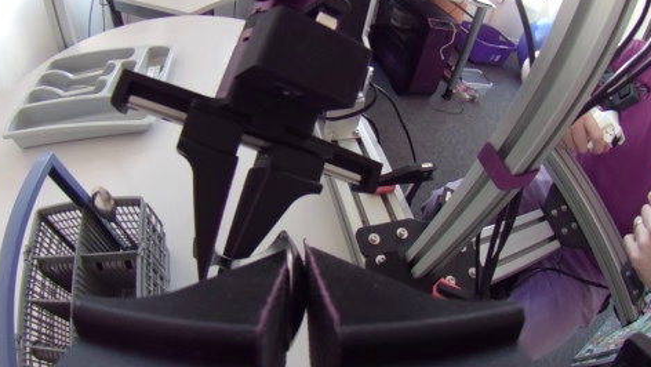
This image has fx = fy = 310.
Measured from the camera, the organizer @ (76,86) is 20.8 in away.
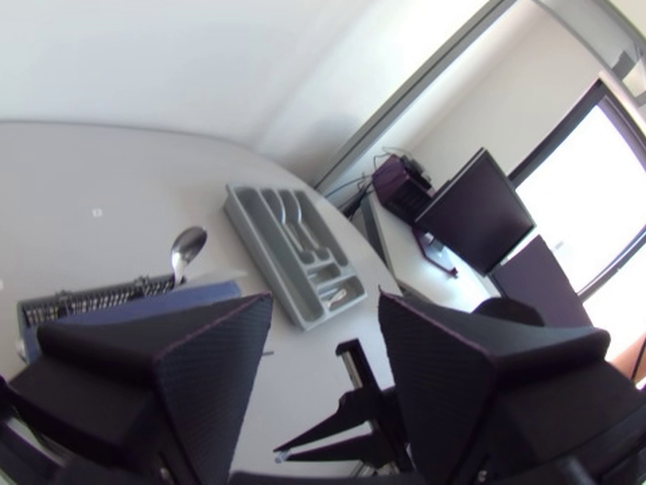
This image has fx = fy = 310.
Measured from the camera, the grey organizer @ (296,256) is 26.1 in away.
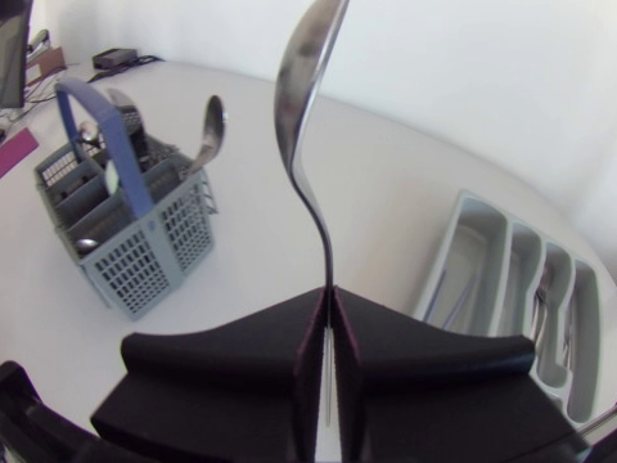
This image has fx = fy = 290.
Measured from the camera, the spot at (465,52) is 17.6 in away.
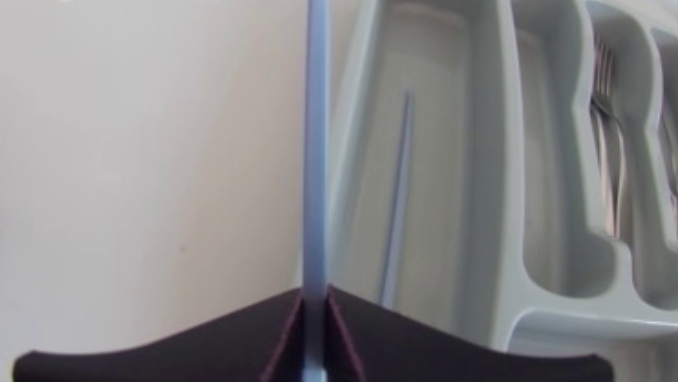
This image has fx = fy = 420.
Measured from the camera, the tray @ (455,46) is 11.1 in away.
